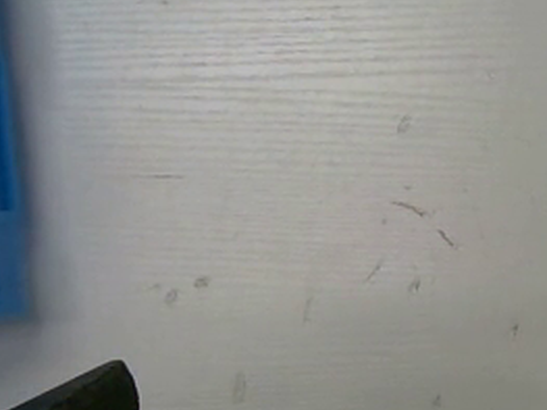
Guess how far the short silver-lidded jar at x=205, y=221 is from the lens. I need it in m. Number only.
No short silver-lidded jar in view.

Point to a white table.
x=429, y=98

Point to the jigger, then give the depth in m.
No jigger in this image.

Range to point x=441, y=9 (m)? Number only.
0.388

